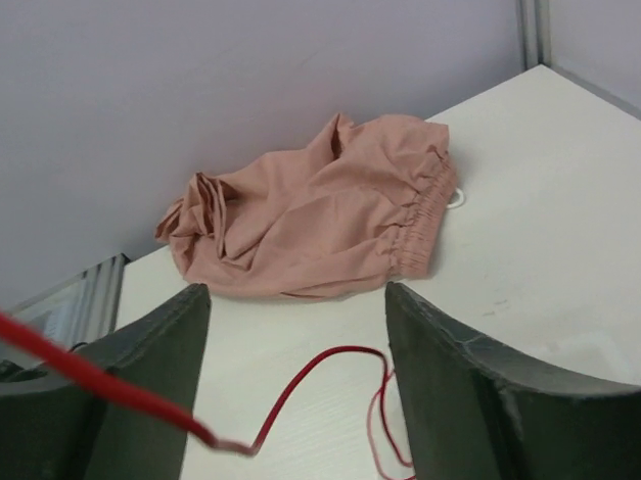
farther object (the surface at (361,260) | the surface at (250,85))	The surface at (250,85).
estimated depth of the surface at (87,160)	62 cm.
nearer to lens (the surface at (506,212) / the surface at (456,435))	The surface at (456,435).
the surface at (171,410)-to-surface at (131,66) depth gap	45 cm.
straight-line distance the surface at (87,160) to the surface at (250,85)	26 cm.
